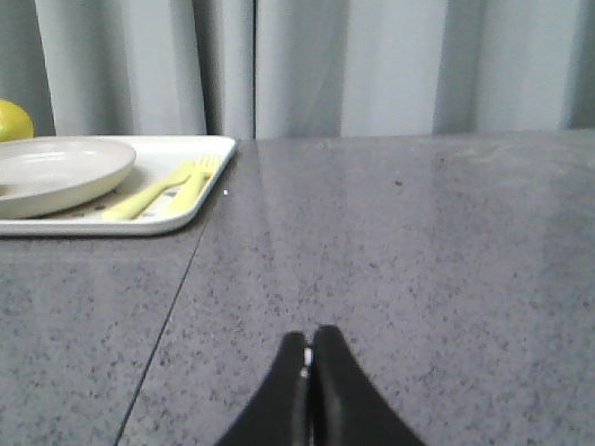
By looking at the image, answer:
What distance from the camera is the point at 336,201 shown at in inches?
19.15

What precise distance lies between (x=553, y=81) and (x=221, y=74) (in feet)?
1.368

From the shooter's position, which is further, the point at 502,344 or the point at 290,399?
the point at 502,344

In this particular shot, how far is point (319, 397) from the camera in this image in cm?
8.8

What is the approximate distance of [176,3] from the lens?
0.646 metres

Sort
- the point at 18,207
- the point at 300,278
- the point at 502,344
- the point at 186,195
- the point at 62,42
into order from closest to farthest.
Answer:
the point at 502,344 → the point at 300,278 → the point at 18,207 → the point at 186,195 → the point at 62,42

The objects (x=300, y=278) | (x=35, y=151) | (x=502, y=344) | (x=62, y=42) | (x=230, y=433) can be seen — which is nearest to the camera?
(x=230, y=433)

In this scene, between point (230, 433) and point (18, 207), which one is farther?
point (18, 207)

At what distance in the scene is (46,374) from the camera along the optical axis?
27.7 centimetres

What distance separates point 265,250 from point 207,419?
0.170 m

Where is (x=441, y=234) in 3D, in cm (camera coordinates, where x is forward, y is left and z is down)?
(41.4, -10.8, 0.9)

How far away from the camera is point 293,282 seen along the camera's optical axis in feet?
1.158

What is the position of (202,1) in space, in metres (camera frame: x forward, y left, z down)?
(0.666, 0.113, -0.264)

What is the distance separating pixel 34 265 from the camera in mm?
385

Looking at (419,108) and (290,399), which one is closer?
(290,399)

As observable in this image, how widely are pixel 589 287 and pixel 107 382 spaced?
0.912 ft

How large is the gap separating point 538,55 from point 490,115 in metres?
0.090

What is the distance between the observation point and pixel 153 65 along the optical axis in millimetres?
679

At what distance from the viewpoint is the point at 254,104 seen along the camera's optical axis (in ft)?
2.315

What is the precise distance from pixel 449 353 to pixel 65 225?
28.8cm

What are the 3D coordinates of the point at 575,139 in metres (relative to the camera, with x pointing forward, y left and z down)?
(0.658, -0.330, -0.100)

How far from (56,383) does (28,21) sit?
1.902ft

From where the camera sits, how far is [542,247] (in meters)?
0.391
